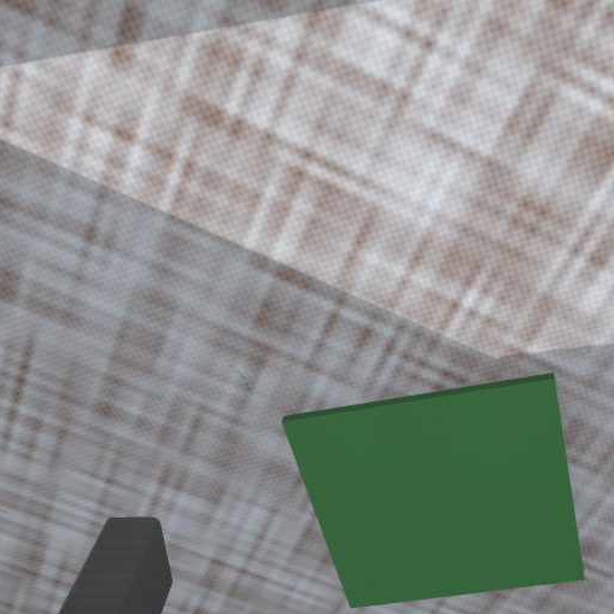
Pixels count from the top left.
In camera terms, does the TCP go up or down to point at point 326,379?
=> up
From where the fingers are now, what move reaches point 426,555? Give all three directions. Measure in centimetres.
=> 0.5 left, then 3.3 down, then 3.2 forward
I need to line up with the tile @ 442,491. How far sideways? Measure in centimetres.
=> 0.2 left
